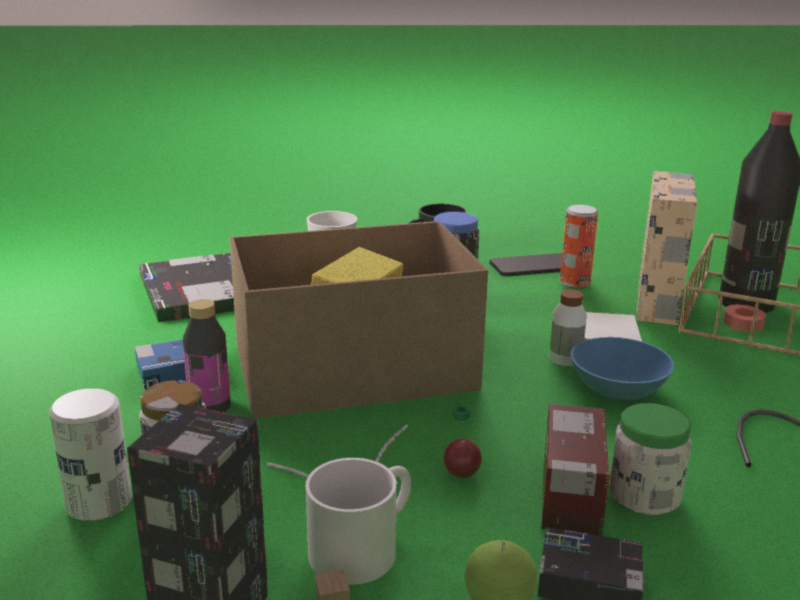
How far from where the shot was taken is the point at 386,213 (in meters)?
1.833

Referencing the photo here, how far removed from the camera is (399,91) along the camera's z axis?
3.190 meters

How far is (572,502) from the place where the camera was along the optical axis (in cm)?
85.6

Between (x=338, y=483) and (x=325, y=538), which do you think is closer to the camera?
(x=325, y=538)

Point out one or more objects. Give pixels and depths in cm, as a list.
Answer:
- cube [332,586]: 75.9 cm

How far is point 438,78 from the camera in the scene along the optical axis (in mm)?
3475

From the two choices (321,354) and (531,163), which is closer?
(321,354)

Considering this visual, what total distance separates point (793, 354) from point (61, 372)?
3.376ft

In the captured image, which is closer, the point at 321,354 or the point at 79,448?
the point at 79,448

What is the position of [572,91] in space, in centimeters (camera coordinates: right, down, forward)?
(64.8, -78.3, 323.7)

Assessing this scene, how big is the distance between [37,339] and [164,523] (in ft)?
2.221

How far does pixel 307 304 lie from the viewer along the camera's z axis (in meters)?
1.024

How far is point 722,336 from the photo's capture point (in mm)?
1282

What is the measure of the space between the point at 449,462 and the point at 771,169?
71.5cm

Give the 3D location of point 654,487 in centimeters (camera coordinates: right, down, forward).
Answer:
(26.0, 19.1, 87.9)

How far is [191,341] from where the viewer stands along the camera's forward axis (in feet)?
3.386

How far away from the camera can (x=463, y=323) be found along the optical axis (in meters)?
1.091

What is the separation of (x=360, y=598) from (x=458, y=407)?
1.122 ft
